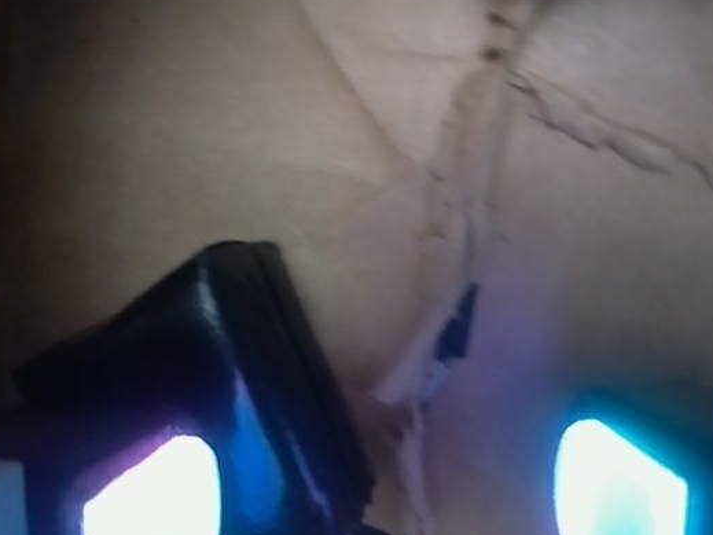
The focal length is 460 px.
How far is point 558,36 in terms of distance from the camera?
0.07 metres

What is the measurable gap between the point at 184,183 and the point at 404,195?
0.132 ft

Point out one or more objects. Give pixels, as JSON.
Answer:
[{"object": "black box", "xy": [219, 341]}]

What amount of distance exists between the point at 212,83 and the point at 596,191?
0.07 metres

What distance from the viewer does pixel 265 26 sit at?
2.91 inches

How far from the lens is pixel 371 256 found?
0.08 meters

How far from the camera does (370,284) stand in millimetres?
76

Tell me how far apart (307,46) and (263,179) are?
0.02 metres

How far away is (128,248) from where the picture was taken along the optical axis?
0.287 feet

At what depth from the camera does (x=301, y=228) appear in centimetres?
7.8

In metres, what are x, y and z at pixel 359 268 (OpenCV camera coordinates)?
(0.000, 0.000, 0.077)

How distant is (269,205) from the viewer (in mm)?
79

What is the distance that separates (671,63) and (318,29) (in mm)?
53

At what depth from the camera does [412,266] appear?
0.07 meters

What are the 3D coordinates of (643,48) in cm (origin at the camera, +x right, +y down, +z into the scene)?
(4.1, -3.1, 6.2)
